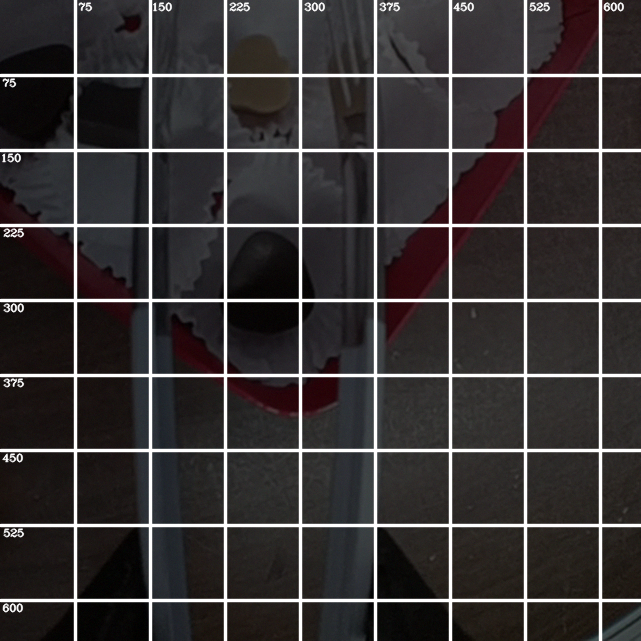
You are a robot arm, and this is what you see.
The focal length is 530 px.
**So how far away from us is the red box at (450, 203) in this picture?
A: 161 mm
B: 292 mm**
A

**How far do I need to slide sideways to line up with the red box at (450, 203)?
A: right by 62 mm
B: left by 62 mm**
A

